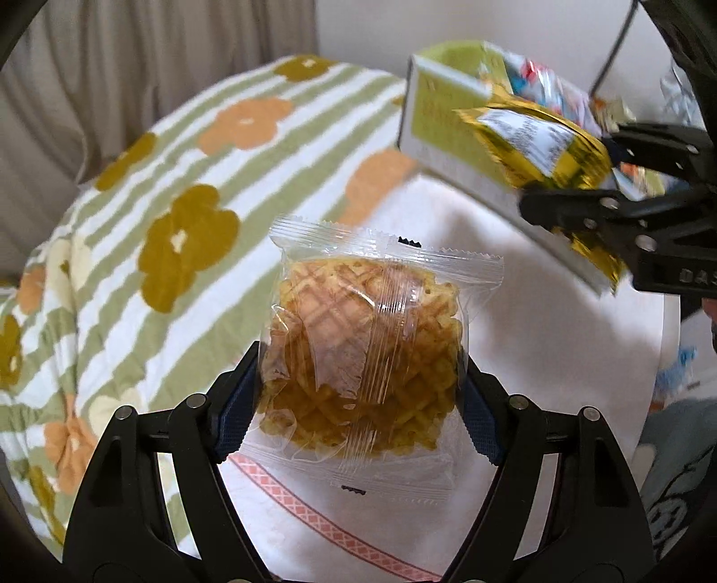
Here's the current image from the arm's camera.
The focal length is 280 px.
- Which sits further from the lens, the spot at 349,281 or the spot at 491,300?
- the spot at 491,300
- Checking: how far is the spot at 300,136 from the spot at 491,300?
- 61.1 cm
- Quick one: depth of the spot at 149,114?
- 74.1 cm
